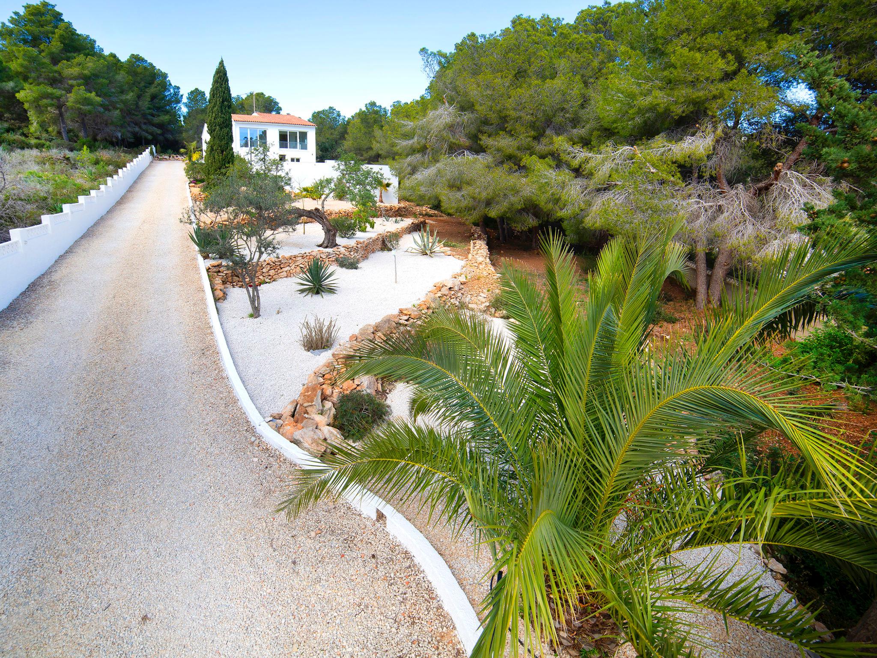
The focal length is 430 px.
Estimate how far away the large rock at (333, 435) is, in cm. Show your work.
Endpoints: (319, 427), (344, 441)
True size: about 33.1 cm
Apparent size = sqrt((344 - 319)^2 + (441 - 427)^2) = 29 px
Distance = focal length * true size / apparent size = 430 * 33.1 / 29 = 490.8 cm
